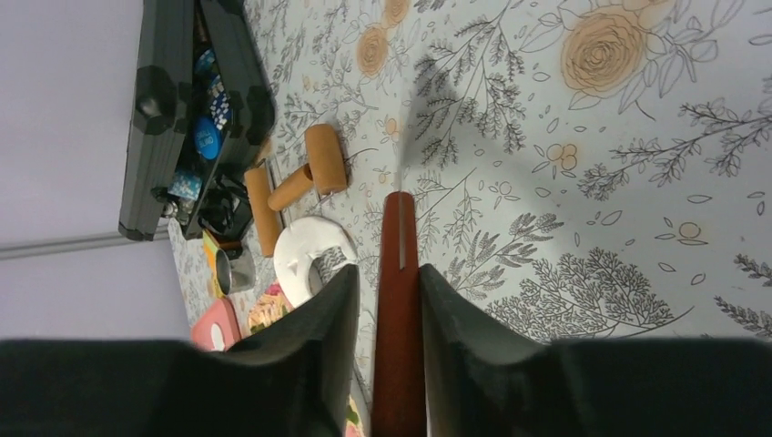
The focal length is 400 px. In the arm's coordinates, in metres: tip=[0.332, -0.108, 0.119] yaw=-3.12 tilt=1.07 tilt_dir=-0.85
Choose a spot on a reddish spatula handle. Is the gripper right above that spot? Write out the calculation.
Reddish spatula handle: at (392, 350)
Where the gripper would land: (389, 271)
Gap right in the image ≈ 0.023 m
Gap up in the image ≈ -0.018 m
Image right, in the arm's axes = (cos(yaw), sin(yaw)) = (cos(-3.12), sin(-3.12)) = (-1.000, -0.022)
Image up, in the arm's axes = (-sin(yaw), cos(yaw)) = (0.022, -1.000)
Move = gap right × image right + gap up × image up = 0.023 × (-1.000, -0.022) + (-0.018) × (0.022, -1.000) = (-0.023, 0.017) m
Target = tip + move = (0.332, -0.108) + (-0.023, 0.017) = (0.309, -0.091) m
Length of the move = √((-0.023)² + 0.017²) = 0.029 m
Lined up (within 0.02 m)? 0.029 ≥ 0.02, so no
